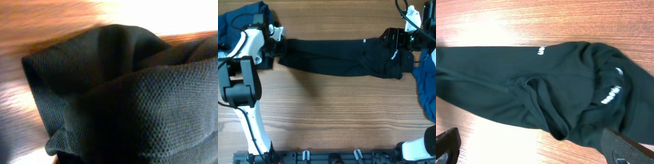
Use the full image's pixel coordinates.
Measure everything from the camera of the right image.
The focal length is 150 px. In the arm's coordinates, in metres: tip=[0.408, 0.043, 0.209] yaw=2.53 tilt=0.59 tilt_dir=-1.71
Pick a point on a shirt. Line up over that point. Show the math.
Shirt: pixel (526, 91)
Spot straight below the gripper: (565, 108)
Error right in the picture ≈ -0.083 m
Error up in the picture ≈ 0.033 m
Picture right, in the arm's axes = (cos(yaw), sin(yaw)) = (cos(2.53), sin(2.53)) = (-0.819, 0.574)
Picture up, in the arm's axes = (-sin(yaw), cos(yaw)) = (-0.574, -0.819)
Move = error right × picture right + error up × picture up = -0.083 × (-0.819, 0.574) + 0.033 × (-0.574, -0.819) = (0.049, -0.075) m
New position = tip + move = (0.408, 0.043) + (0.049, -0.075) = (0.457, -0.032) m
Length of the move = √(0.049² + (-0.075)²) = 0.090 m
Already lined up (within 0.02 m)? 0.090 ≥ 0.02, so no
